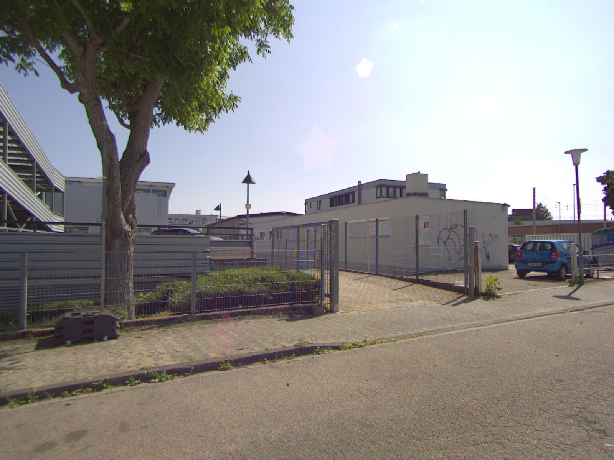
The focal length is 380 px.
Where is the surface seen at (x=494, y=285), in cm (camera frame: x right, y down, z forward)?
(517, 149, 1073)

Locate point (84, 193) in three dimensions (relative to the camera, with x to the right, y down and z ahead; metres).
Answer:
(-27.63, -4.35, 45.56)

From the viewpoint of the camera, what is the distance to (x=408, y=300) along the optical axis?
9.42 metres

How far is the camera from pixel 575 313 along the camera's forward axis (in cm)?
828

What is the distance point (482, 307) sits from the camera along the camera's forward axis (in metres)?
8.68

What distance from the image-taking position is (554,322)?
732 centimetres

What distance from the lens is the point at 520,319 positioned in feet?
24.3

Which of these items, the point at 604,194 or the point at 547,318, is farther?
the point at 604,194

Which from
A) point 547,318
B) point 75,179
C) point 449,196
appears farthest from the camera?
point 75,179

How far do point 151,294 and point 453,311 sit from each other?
286 inches

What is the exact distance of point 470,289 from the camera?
10773 millimetres

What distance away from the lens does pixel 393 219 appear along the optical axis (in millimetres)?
19107

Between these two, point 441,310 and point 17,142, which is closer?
point 441,310

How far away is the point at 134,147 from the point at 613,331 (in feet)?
31.3

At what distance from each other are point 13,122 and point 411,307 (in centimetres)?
1961

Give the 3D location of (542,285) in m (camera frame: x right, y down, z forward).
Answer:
(7.27, 1.66, 12.07)

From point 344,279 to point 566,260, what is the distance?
7.72 m

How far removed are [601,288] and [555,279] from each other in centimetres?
178

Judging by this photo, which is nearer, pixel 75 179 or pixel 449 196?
pixel 449 196

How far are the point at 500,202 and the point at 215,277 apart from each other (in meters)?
16.7

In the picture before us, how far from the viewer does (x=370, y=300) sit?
9.15m

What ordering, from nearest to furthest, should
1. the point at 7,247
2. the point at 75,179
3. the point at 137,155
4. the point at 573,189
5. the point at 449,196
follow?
the point at 137,155 → the point at 7,247 → the point at 573,189 → the point at 449,196 → the point at 75,179

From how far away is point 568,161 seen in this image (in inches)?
535
